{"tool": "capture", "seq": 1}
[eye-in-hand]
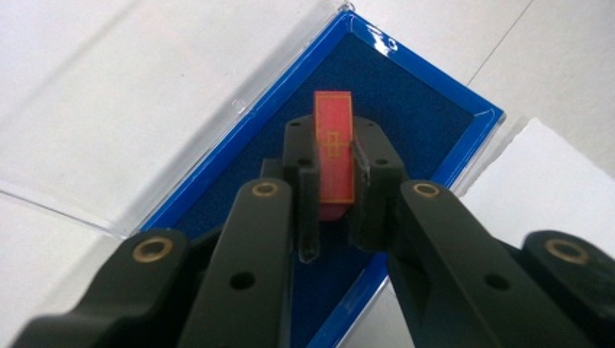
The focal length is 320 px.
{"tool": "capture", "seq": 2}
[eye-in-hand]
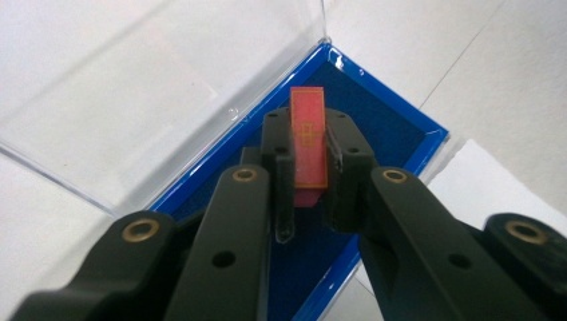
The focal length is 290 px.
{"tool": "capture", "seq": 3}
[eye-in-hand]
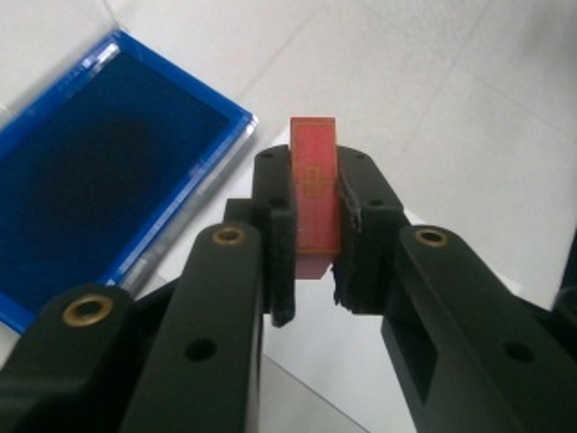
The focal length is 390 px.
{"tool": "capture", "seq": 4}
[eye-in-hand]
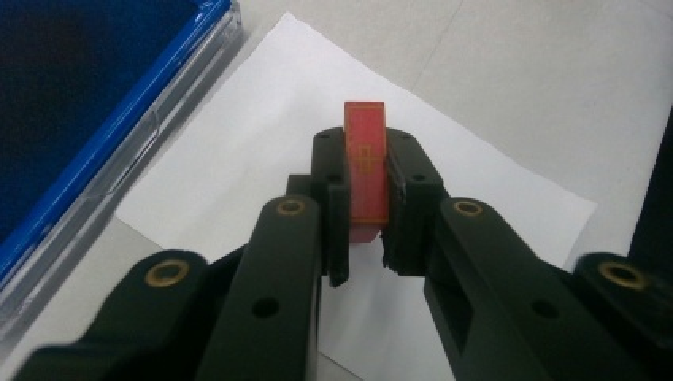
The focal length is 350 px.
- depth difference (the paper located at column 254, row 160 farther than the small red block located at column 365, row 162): 1.0 inches
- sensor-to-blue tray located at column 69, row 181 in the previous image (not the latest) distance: 6.5 inches
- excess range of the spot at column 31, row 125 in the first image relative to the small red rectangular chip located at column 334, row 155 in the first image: 1.8 inches
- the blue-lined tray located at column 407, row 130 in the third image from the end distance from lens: 5.9 inches
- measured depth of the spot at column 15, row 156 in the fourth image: 4.2 inches
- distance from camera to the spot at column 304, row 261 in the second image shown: 4.9 inches
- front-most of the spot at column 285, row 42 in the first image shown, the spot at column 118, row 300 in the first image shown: the spot at column 118, row 300 in the first image shown
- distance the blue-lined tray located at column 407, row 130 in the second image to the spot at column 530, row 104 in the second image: 3.8 inches
